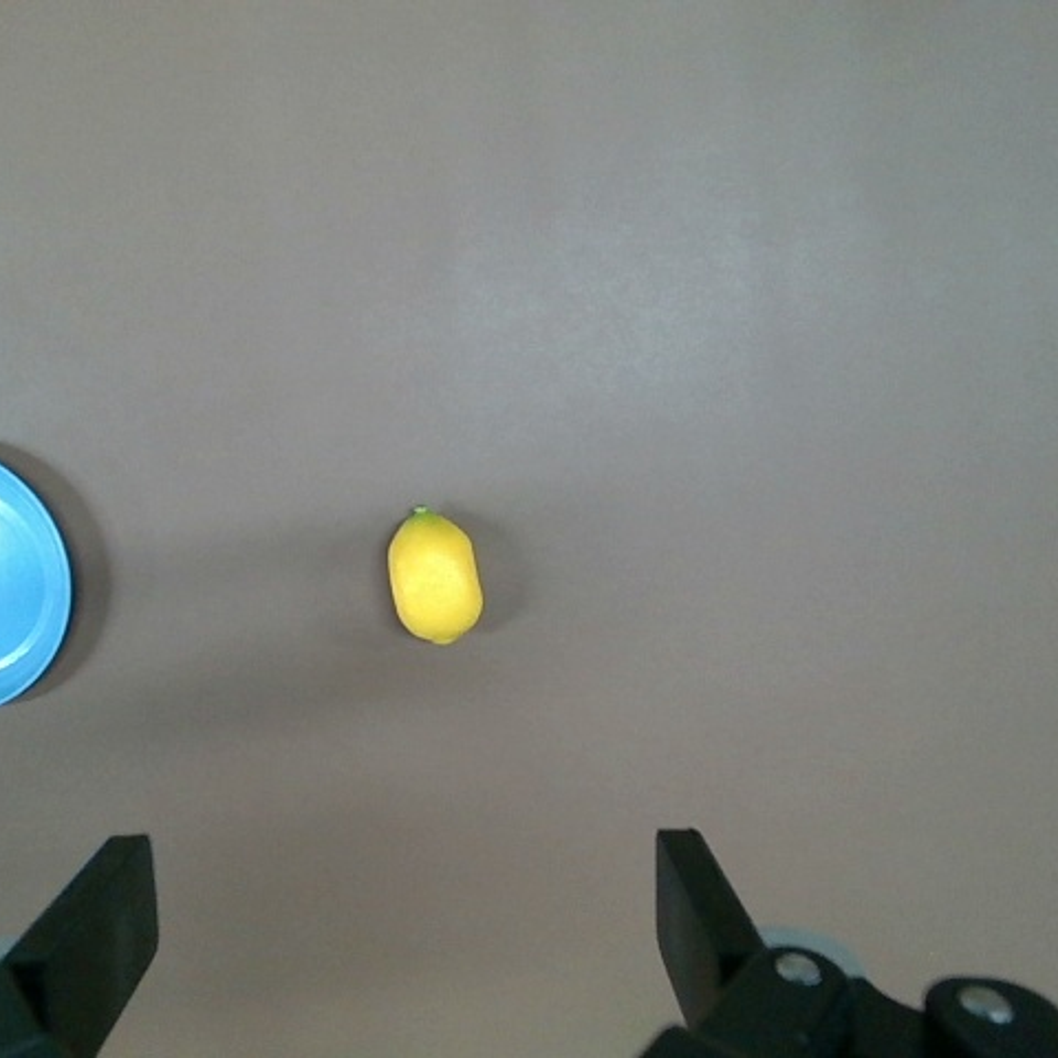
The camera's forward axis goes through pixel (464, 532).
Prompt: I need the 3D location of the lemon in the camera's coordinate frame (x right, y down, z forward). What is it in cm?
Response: (-1.6, 3.6, 54.5)

